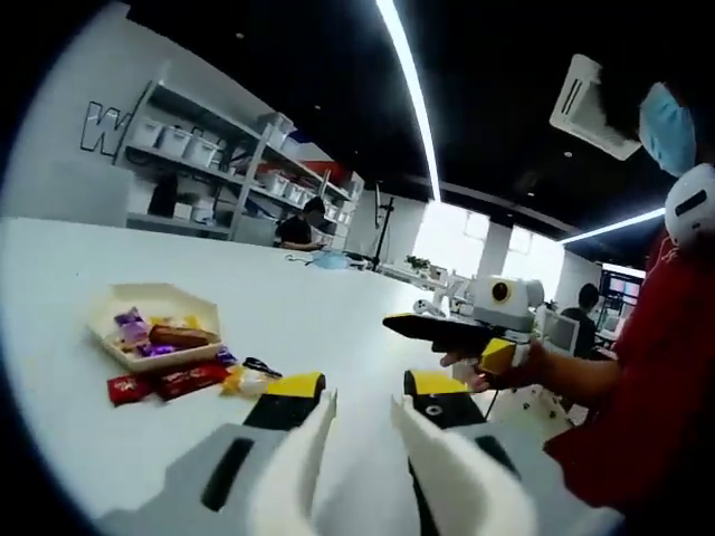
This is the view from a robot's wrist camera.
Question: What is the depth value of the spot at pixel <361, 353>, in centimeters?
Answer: 39.3 cm

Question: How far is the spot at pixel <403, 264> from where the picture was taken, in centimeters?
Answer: 401.7 cm

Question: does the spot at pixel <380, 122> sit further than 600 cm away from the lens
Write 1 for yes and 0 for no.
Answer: 0

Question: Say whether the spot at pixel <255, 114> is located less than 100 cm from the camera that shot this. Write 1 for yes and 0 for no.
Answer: 0

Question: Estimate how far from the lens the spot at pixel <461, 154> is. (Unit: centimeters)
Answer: 323.8 cm

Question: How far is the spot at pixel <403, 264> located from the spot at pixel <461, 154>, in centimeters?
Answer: 212.0 cm

